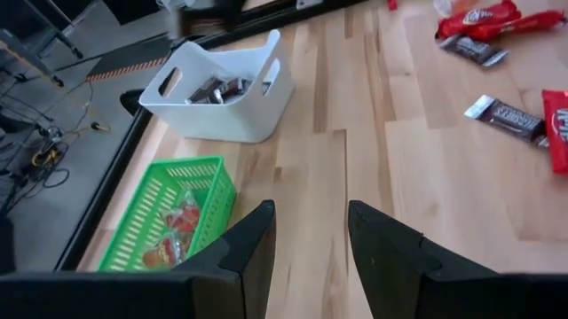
Considering the red KitKat wrapper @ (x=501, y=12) and the white bin @ (x=240, y=120), the object farther from the gripper's fingertips is the red KitKat wrapper.
Given the location of the red candy bar @ (x=548, y=19), the move that brings the white bin @ (x=240, y=120) there in camera terms is 33.7 centimetres right, 10.4 centimetres up and 4.0 centimetres back.
